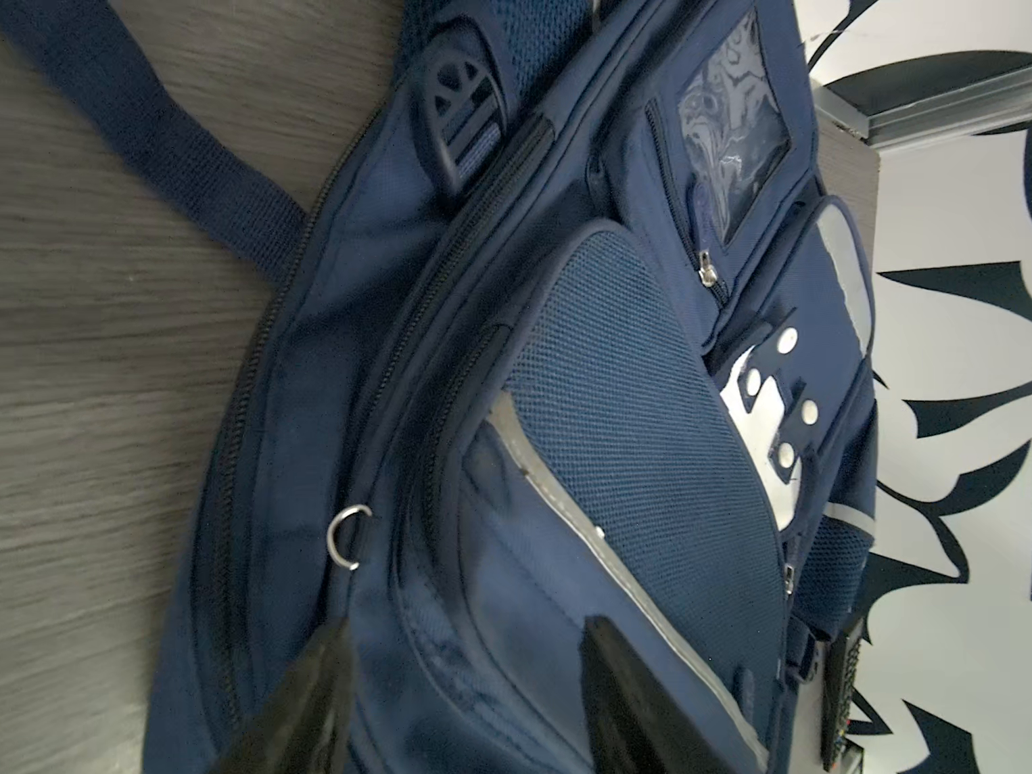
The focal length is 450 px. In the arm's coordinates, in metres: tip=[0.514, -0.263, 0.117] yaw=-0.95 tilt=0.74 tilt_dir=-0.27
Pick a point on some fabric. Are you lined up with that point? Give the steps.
Fabric: pixel (571, 421)
Where the gripper would land if lowered vertically: (384, 588)
Offset right in the picture: about 0.061 m
Offset up in the picture: about 0.040 m
Picture right, in the arm's axes = (cos(yaw), sin(yaw)) = (cos(-0.95), sin(-0.95)) = (0.582, -0.813)
Picture up, in the arm's axes = (-sin(yaw), cos(yaw)) = (0.813, 0.582)
Move = offset right * picture right + offset up * picture up = 0.061 * (0.582, -0.813) + 0.040 * (0.813, 0.582) = (0.068, -0.026) m
Target = tip + move = (0.514, -0.263) + (0.068, -0.026) = (0.582, -0.289) m
Length of the move = sqrt(0.068^2 + (-0.026)^2) = 0.073 m
Lined up (within 0.02 m)? 0.073 >= 0.02, so no
